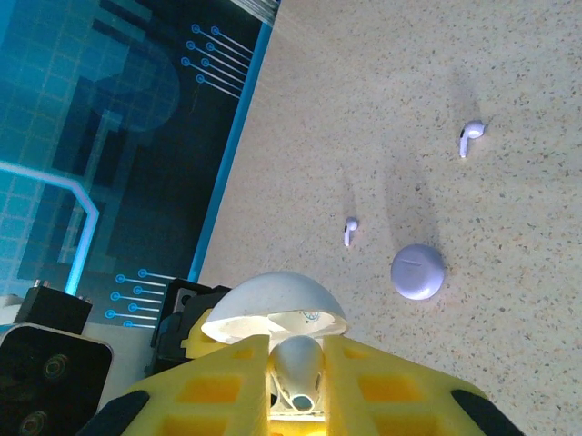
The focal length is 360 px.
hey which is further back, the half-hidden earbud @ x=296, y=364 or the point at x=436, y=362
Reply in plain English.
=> From the camera's viewpoint, the farther of the half-hidden earbud @ x=296, y=364 and the point at x=436, y=362 is the point at x=436, y=362.
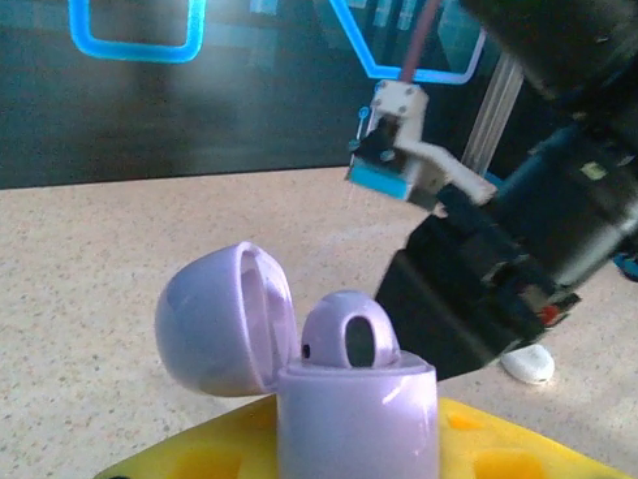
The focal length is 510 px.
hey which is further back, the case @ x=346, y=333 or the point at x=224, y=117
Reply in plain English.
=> From the camera's viewpoint, the farther of the case @ x=346, y=333 and the point at x=224, y=117 is the point at x=224, y=117.
